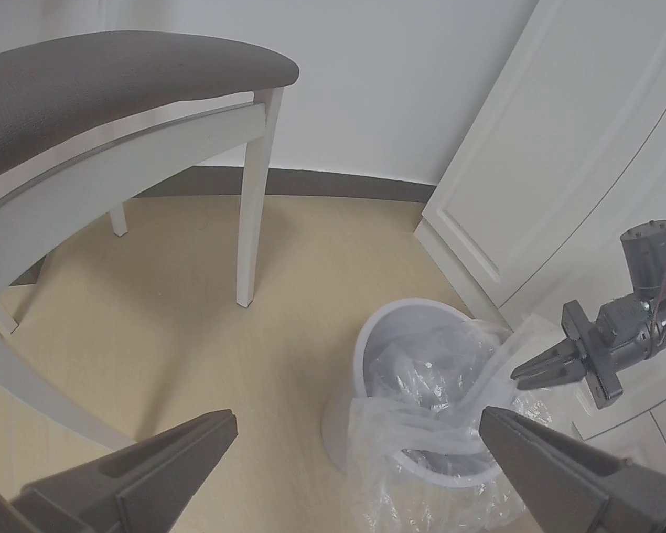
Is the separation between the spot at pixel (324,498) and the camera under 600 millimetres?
yes
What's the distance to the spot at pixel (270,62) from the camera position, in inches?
It's 8.9 inches away.
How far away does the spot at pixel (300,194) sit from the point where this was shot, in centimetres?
88.8 centimetres or so.
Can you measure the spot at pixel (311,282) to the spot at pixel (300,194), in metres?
The distance is about 0.375 metres.
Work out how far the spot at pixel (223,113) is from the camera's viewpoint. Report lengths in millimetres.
I'd estimate 220 millimetres.
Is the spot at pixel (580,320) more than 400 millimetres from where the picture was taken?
no
